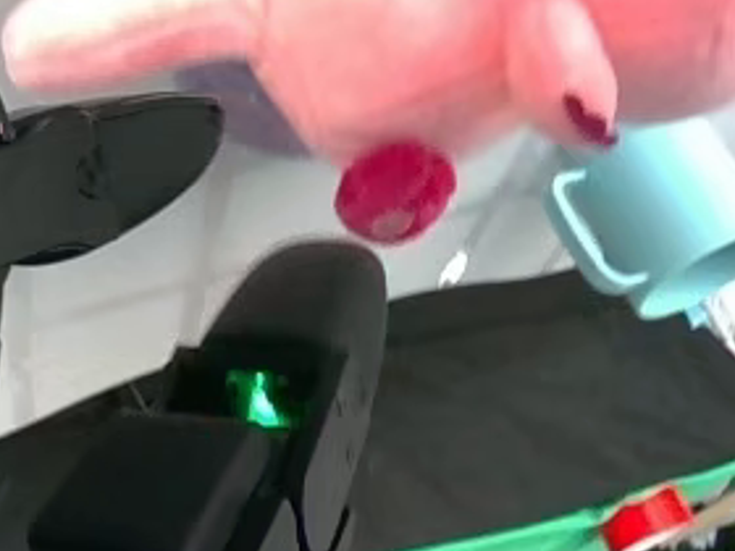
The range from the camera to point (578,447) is 1.105 m.
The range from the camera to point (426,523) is 0.983 m.
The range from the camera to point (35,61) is 0.264 m.
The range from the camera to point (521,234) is 0.658 m.
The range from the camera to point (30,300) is 0.462 m.
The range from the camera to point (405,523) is 0.973 m.
